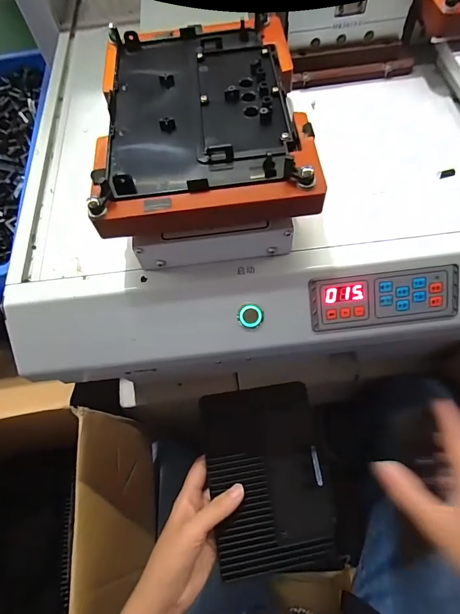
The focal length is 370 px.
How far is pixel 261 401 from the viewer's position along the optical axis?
0.426 m

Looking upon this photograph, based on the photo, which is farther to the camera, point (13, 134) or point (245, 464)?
point (13, 134)

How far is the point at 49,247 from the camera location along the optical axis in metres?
0.316

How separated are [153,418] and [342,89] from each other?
53.9 centimetres

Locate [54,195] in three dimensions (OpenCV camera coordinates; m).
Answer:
(-0.164, -0.104, 0.345)

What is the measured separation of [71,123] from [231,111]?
0.198 m

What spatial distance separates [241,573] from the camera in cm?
38.3

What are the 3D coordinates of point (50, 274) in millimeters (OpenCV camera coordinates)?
(-146, -26, 301)

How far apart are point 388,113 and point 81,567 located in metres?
0.570

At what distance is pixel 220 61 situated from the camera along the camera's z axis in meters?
0.317

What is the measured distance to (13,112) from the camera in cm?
54.3

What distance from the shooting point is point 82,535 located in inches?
15.93

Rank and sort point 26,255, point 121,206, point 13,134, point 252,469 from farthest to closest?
1. point 13,134
2. point 252,469
3. point 26,255
4. point 121,206

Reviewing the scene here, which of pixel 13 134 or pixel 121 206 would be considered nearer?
pixel 121 206

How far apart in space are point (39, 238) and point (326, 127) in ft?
0.961

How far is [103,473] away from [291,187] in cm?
41.9

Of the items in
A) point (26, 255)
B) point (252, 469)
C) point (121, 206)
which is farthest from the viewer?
point (252, 469)

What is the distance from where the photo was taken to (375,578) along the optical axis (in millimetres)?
454

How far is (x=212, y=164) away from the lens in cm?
26.3

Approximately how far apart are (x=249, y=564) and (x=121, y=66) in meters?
0.497

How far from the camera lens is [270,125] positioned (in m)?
0.277

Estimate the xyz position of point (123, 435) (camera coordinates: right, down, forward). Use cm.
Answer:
(-15.5, 18.7, 53.5)

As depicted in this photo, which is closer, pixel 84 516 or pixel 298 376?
pixel 84 516
